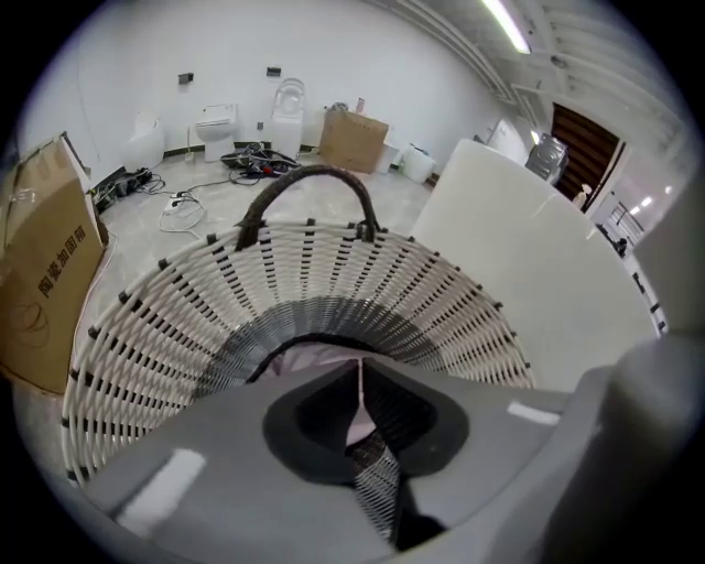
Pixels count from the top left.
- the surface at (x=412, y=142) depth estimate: 2.4 m.
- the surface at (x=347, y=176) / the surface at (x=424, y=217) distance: 0.3 m.
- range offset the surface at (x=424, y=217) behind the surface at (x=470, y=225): 0.1 m.
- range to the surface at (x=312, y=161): 1.7 m.
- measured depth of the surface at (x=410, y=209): 1.5 m.
